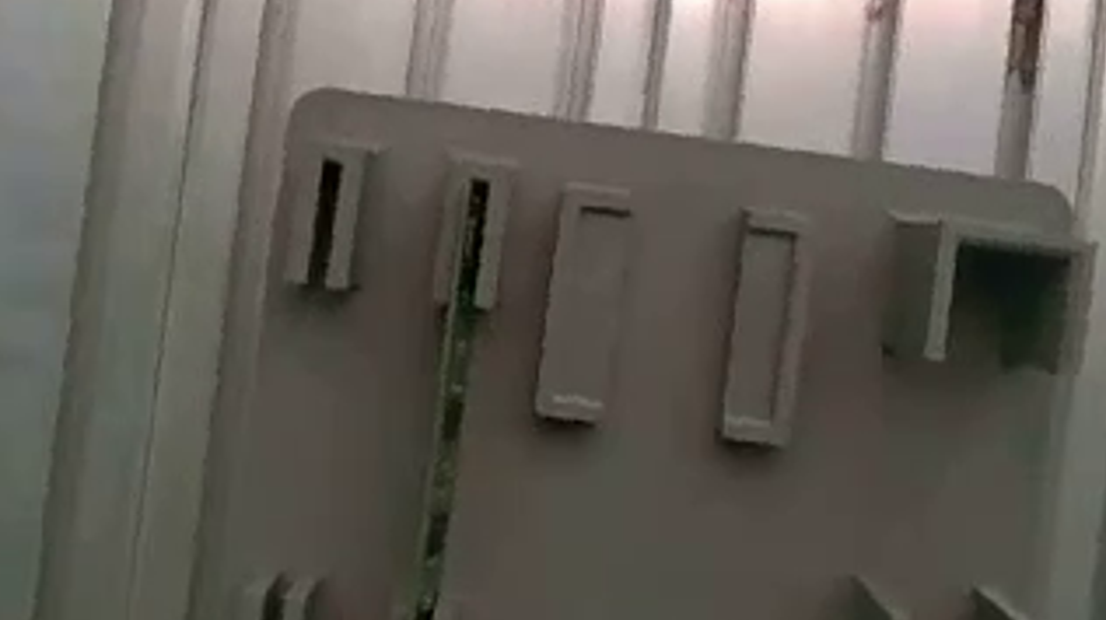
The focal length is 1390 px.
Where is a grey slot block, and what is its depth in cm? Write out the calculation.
Location: (589, 264)
Edge pixels: (569, 423), (601, 187)
Size in the image = √((601 - 569)² + (423 - 187)²) = 238 px
Physical size ≈ 6.0 cm
Depth = focal length × physical size / size in the image = 1390 × 6.0 / 238 = 35.0 cm
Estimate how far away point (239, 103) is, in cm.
36.7
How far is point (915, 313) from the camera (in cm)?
33.7
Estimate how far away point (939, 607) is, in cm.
36.1
